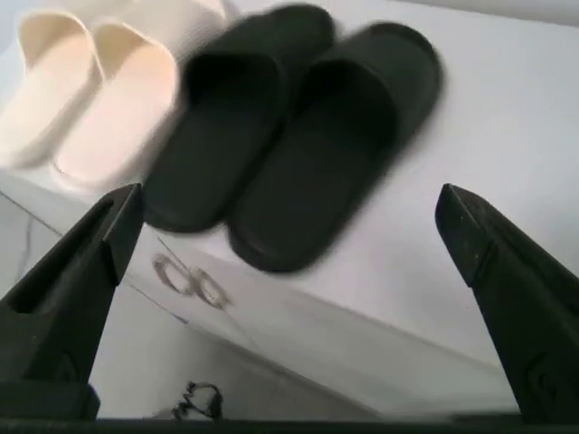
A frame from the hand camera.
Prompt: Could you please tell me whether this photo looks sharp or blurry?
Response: Somewhat blurry

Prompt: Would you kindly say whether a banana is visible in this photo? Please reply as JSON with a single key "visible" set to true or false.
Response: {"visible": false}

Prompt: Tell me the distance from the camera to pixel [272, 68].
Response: 31 cm

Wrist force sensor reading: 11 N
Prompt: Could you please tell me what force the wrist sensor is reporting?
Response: 11 N

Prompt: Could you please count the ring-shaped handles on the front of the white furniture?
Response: There are two ring-shaped handles.

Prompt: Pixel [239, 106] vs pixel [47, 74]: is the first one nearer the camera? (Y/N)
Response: Y

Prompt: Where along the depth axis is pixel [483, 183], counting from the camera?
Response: 32 cm

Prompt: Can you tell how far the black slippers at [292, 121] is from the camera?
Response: 32 cm

